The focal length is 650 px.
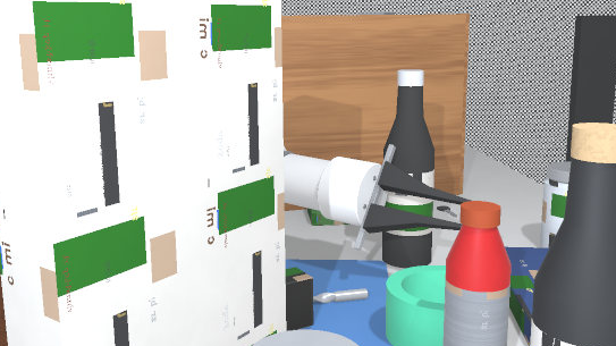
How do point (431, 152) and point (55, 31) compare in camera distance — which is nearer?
point (55, 31)

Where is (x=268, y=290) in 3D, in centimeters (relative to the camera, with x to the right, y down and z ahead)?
(-3.0, 8.8, 49.3)

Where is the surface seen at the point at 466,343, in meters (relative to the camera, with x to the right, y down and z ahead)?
(0.122, 0.130, 0.508)

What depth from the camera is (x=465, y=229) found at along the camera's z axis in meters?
0.504

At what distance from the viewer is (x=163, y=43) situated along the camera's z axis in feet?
1.242

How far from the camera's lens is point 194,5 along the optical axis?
0.394 meters

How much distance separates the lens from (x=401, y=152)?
29.58 inches

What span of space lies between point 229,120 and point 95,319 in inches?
5.90

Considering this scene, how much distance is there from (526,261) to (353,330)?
0.764ft

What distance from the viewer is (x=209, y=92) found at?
0.414 meters

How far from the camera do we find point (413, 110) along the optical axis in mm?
751

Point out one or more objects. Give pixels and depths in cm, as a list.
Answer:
- bottle [589,298]: 35.3 cm
- box [133,199]: 37.6 cm

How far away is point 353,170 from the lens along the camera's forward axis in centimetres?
71.3

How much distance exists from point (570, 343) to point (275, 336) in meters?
0.163

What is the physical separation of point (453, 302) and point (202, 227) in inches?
8.25

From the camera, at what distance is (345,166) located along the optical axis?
0.723 meters
